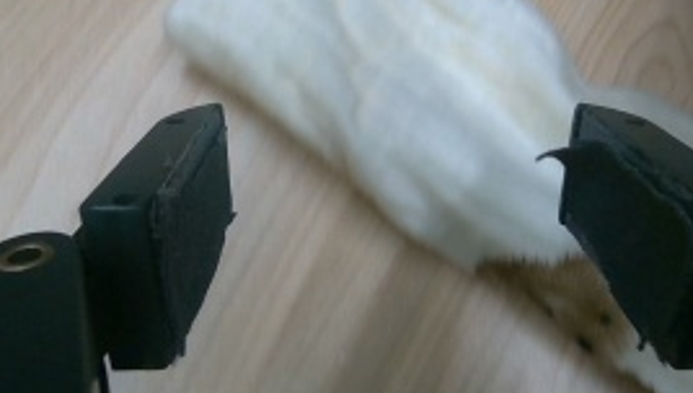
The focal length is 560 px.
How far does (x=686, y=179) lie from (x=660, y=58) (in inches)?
4.18

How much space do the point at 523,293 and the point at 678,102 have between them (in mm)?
73

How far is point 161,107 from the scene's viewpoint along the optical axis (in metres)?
0.151

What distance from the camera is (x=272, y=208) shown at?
0.468ft

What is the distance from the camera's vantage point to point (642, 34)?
0.526ft

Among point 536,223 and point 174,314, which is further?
point 536,223

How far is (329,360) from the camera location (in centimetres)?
13.2

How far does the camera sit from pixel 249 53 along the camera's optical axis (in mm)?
145

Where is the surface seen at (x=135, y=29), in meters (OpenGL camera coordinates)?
(-0.060, 0.048, -0.158)

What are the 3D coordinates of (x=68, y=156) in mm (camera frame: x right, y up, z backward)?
(-72, 11, -146)

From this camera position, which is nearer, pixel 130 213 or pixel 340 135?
pixel 130 213

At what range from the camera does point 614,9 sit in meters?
0.163

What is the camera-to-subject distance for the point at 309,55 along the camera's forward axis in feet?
0.467

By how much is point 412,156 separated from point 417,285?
31 mm

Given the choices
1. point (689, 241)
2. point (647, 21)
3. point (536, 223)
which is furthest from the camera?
point (647, 21)

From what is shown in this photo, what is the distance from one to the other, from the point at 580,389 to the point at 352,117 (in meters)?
0.082

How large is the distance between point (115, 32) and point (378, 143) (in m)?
0.084

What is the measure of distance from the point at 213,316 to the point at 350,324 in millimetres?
32

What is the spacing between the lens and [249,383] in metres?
0.131

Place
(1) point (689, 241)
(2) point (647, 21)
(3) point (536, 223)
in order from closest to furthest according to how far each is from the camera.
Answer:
(1) point (689, 241) < (3) point (536, 223) < (2) point (647, 21)

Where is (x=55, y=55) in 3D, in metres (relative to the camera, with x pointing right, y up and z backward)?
(-0.082, 0.040, -0.155)

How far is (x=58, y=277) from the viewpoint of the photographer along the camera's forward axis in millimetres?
69

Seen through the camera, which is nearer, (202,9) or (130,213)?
(130,213)
